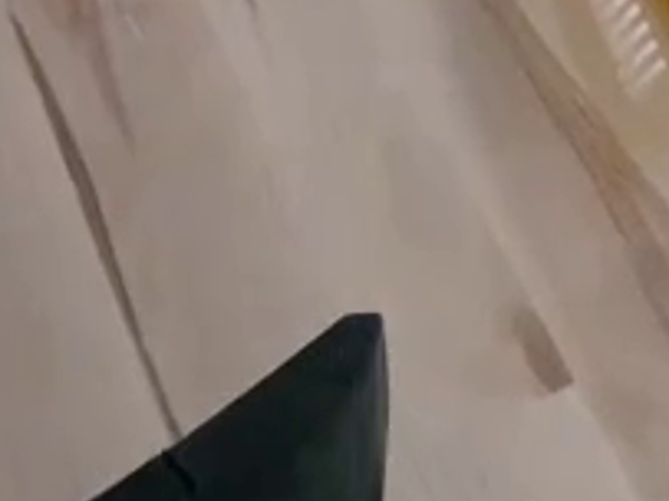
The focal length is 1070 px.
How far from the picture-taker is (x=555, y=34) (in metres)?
0.293

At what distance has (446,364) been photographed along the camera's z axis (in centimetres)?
23.5

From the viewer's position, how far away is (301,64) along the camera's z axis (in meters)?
0.264

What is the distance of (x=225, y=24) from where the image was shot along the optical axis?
0.264 m

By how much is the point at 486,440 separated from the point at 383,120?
0.082 metres

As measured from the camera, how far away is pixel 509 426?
0.232m

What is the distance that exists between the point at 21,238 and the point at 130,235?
2.1cm

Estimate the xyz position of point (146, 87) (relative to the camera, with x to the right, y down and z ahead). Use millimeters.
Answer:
(-41, -37, 249)

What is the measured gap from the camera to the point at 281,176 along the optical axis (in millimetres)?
248

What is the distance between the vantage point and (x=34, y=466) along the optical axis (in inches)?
8.05

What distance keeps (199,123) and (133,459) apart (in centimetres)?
7.8

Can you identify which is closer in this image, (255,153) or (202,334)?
(202,334)

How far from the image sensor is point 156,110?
0.247 meters

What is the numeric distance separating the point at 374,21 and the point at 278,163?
5.4 centimetres

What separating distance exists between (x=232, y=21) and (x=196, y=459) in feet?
0.660

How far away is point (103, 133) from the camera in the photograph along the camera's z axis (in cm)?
24.1

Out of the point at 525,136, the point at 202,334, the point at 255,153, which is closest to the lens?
the point at 202,334

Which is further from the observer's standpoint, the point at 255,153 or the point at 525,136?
the point at 525,136

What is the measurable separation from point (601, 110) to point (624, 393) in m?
0.082

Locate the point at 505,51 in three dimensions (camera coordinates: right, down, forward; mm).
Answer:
(47, -54, 285)

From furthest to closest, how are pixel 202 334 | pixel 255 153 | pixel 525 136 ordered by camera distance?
pixel 525 136 → pixel 255 153 → pixel 202 334

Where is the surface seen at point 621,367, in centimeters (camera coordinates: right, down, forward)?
(6.7, 2.7, 24.6)
